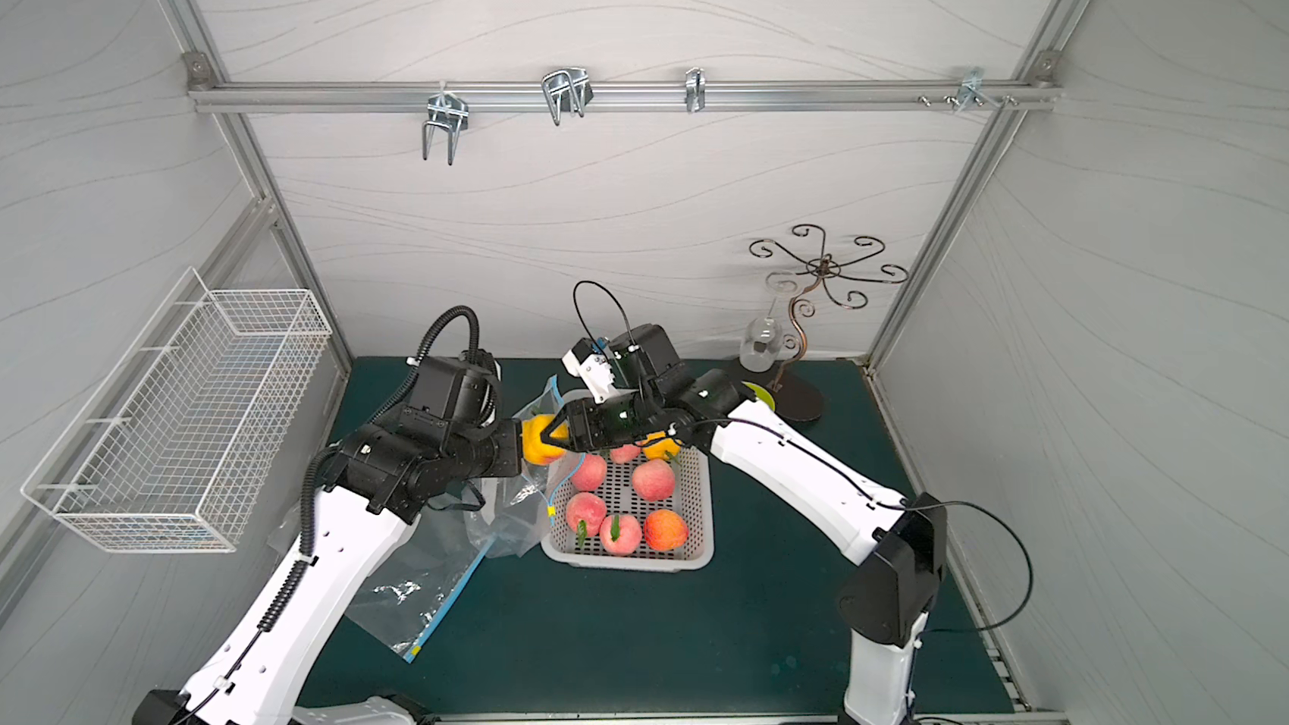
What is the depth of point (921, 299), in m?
1.113
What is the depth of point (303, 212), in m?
0.988
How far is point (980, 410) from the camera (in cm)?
84.0
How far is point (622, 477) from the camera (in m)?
1.035
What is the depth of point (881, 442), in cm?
112.6
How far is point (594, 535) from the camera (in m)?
0.927
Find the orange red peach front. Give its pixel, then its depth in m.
(665, 530), 0.903 m
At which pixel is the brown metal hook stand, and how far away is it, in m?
(795, 399), 1.141 m
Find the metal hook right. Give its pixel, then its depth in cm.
(970, 92), 78.0 cm
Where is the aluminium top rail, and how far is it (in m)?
(1005, 95), 0.809 m
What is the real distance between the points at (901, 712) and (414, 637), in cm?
66.1
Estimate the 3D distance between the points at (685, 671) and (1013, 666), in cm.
53.0
